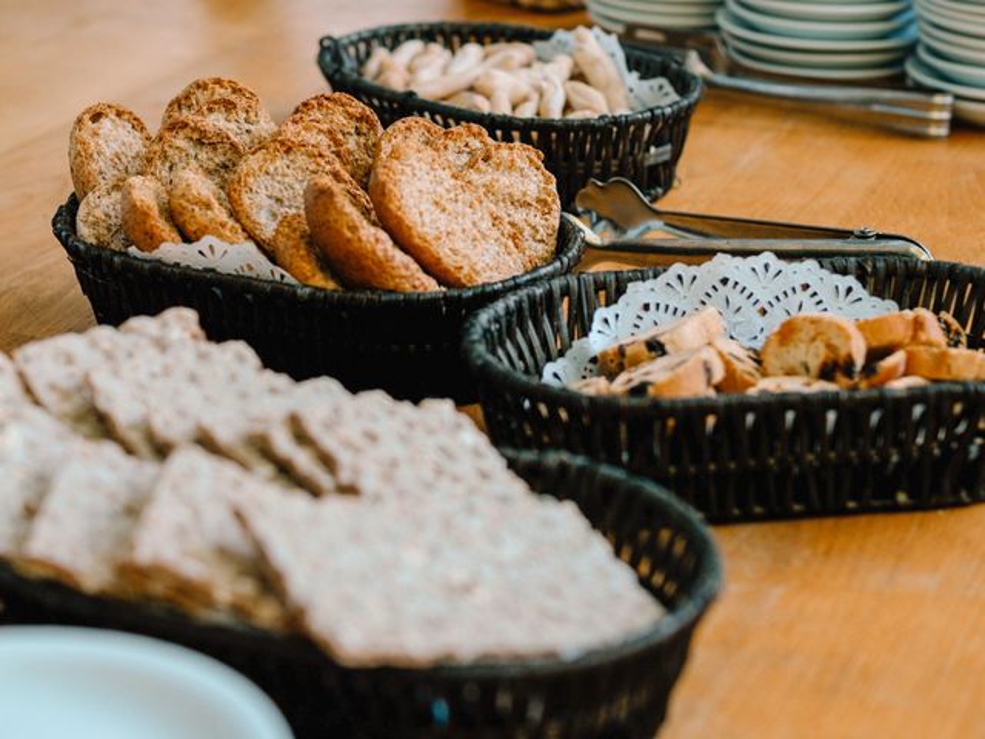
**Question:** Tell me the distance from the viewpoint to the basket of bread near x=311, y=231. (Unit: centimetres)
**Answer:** 100.2cm.

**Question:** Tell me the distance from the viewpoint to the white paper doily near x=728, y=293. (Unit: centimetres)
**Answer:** 101.6cm.

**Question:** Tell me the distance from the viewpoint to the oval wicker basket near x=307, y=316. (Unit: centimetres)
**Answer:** 99.3cm.

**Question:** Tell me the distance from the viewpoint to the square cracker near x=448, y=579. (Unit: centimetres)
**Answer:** 74.1cm.

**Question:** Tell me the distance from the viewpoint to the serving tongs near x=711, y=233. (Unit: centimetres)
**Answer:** 118.2cm.

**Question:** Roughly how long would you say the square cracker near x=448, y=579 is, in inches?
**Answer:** 5.2in.

